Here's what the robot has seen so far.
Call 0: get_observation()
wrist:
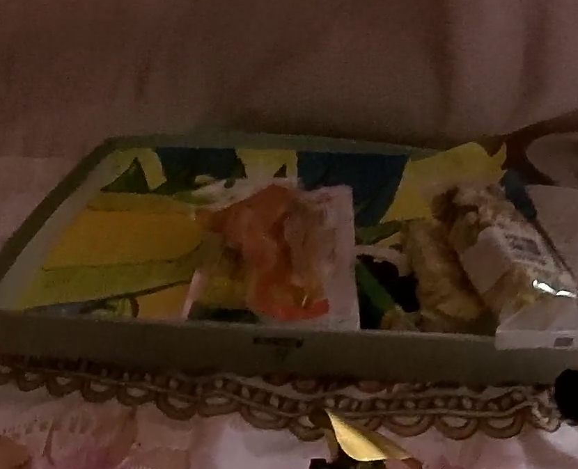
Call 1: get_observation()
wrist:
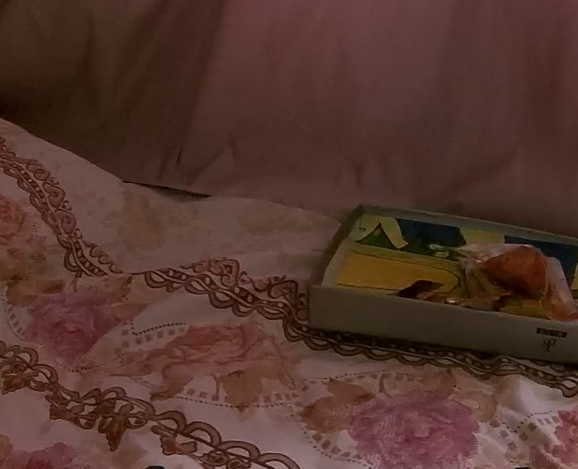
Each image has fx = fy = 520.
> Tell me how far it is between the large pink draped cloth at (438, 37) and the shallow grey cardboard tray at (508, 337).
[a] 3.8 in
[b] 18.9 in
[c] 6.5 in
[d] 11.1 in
b
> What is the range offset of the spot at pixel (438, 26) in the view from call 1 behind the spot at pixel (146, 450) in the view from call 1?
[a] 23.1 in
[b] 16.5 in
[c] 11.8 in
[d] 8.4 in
b
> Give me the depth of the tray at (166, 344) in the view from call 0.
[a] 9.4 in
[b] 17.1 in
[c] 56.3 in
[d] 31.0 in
a
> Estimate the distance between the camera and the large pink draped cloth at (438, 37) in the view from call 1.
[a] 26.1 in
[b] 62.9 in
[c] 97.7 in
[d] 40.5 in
a
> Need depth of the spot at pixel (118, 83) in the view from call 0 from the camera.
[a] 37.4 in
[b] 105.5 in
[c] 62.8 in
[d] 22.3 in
d
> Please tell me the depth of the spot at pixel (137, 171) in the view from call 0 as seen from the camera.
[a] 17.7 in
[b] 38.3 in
a
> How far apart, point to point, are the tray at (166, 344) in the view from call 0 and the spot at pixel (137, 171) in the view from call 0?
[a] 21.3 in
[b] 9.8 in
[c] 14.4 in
b
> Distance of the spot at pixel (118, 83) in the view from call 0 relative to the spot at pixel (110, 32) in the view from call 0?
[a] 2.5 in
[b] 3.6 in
a
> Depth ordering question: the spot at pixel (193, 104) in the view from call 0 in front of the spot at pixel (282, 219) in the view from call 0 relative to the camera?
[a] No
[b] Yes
a
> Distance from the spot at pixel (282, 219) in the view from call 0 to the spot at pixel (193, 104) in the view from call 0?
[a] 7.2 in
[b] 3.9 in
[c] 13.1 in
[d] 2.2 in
c
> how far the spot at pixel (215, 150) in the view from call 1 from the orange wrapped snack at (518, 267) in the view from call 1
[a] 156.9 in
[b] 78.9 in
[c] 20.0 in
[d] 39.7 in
c
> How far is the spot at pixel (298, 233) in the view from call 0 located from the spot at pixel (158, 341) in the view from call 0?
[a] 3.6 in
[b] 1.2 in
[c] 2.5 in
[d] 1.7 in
a
